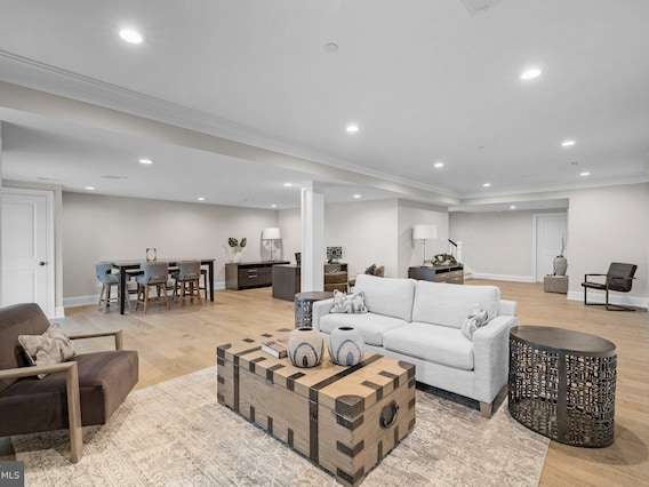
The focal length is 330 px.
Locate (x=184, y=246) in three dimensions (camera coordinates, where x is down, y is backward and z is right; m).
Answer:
(0.08, -8.41, -3.65)

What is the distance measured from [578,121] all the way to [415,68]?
2.38 metres

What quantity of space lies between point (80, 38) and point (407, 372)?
295 centimetres

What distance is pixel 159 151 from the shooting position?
3.49 meters

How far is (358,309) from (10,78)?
3.52 m

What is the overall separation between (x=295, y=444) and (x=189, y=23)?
2567 mm

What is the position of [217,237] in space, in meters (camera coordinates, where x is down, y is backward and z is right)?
(-0.17, -9.12, -3.01)

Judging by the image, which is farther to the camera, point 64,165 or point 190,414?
point 64,165

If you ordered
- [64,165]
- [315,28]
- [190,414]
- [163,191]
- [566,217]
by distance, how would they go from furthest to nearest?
[566,217] > [163,191] > [64,165] > [190,414] > [315,28]

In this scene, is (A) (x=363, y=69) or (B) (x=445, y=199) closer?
(A) (x=363, y=69)

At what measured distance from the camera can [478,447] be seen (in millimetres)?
2060

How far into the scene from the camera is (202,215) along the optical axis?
28.7 feet

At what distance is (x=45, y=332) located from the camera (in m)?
2.32

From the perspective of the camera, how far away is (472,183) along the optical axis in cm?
739

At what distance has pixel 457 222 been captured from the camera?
1151cm

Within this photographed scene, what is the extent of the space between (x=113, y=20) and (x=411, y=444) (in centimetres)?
310

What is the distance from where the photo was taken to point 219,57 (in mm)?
2277

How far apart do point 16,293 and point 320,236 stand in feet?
16.1

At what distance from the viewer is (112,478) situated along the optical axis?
1.74 meters

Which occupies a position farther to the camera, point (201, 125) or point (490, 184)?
point (490, 184)

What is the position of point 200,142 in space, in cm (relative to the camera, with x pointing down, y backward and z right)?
(-107, -342, -131)

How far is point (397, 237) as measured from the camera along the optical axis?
7784 mm

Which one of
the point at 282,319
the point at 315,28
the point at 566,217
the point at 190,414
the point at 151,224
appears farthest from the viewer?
the point at 566,217
